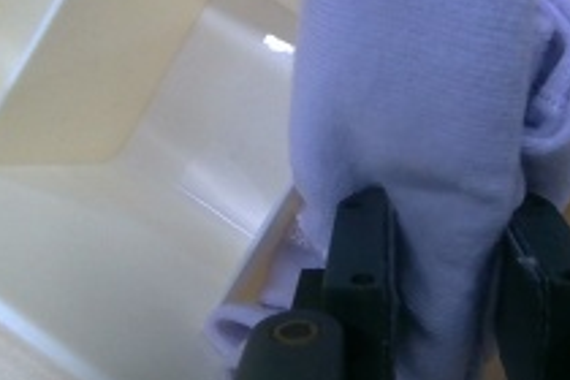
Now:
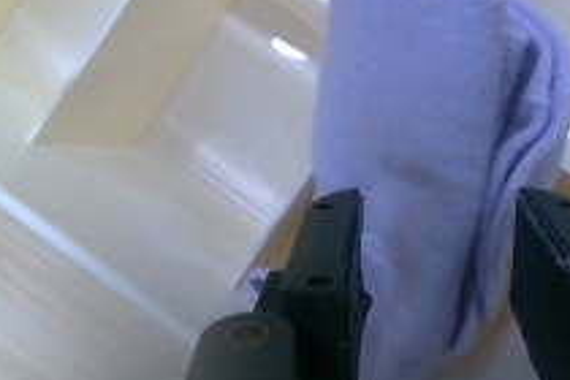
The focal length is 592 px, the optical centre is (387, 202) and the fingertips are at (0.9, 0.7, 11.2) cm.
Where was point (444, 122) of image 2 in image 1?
[468, 122]
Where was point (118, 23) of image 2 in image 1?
[59, 16]
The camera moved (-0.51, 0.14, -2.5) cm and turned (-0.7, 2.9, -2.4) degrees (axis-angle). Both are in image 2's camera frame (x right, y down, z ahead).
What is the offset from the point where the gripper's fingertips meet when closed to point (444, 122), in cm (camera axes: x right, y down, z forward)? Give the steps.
In image 1: (468, 122)
Lens distortion: small
With the camera's turn undone = (468, 122) rotated by (0.7, -2.9, 2.4) degrees = (441, 118)
Parallax in y = 118 − 122 = -4 px, too small to triangulate
Estimated depth ≈ 9.2 cm
Right of the camera = (x − centre x) × depth / focal length = (444 − 387) × 9.2 / 592 = 0.9 cm
Down from the camera = (y − centre y) × depth / focal length = (122 − 202) × 9.2 / 592 = -1.2 cm
Offset = (right, down, depth) − fingertips = (0.9, -1.2, 9.2) − (0.9, 0.7, 11.2) = (0.0, -1.9, -2.0) cm
Between the fingers? no
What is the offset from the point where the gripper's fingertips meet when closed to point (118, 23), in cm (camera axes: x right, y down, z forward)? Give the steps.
In image 1: (59, 16)
Lens distortion: small
With the camera's turn undone = (59, 16) rotated by (0.7, -2.9, 2.4) degrees = (26, -12)
Parallax in x = 26 − 118 = -92 px
Pixels from centre = 26 − 387 = -361 px
Depth = (focal length × move right − pixels from centre × move ahead) / parallax = (592 × (-0.51) − (-361) × (-2.5)) / (-92) = (-301.92 − 902.5) / (-92) = -1204.42 / (-92) = 13.1 cm
Right of the camera = (x − centre x) × depth / focal length = (118 − 387) × 13.1 / 592 = -6.0 cm
Down from the camera = (y − centre y) × depth / focal length = (23 − 202) × 13.1 / 592 = -4.0 cm
Offset = (right, down, depth) − fingertips = (-6.0, -4.0, 13.1) − (0.9, 0.7, 11.2) = (-6.9, -4.7, 1.9) cm
Between the fingers? no
